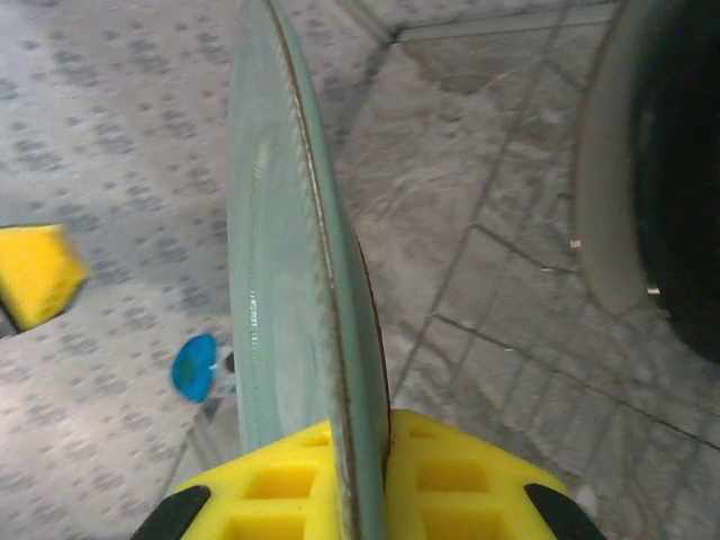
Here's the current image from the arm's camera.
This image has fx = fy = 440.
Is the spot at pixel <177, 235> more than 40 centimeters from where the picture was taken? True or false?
true
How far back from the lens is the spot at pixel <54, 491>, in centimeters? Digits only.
68.3
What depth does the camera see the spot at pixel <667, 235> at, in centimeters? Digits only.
19.8
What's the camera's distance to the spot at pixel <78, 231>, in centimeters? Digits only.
58.5
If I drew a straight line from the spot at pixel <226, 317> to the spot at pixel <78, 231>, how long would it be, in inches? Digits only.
10.4
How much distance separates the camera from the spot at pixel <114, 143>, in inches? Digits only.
22.7
